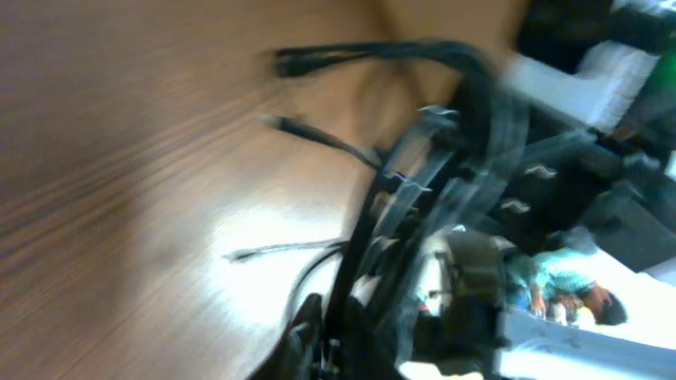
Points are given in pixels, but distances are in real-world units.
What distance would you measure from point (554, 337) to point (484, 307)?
0.074 metres

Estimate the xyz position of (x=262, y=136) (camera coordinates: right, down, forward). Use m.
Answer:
(-0.085, -0.060, 0.384)

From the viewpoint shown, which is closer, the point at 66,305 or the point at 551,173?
the point at 551,173

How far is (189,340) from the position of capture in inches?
10.97

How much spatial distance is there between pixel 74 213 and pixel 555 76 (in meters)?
0.304

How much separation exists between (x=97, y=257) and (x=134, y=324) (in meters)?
0.056

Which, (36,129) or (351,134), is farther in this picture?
(351,134)

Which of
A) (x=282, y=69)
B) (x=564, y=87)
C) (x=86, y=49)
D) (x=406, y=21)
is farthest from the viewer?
(x=406, y=21)

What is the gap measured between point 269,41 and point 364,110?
0.211 m

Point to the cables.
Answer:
(360,251)

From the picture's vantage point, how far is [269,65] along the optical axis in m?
0.415

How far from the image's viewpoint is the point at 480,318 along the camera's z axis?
1.314ft

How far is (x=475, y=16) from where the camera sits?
0.703 metres

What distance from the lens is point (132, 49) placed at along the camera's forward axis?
0.285 meters

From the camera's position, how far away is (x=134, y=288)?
25.3 centimetres

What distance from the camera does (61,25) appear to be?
0.813ft

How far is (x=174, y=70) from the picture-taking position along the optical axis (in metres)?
0.314

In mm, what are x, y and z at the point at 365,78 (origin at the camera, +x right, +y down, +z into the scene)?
(48, -199, 608)
